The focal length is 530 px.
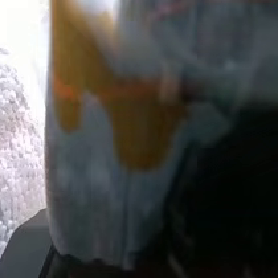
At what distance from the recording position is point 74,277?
6.5 cm

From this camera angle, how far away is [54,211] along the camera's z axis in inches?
2.65

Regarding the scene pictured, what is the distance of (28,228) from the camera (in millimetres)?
94

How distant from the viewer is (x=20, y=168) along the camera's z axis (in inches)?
4.97

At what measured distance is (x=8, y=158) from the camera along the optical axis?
0.397 feet
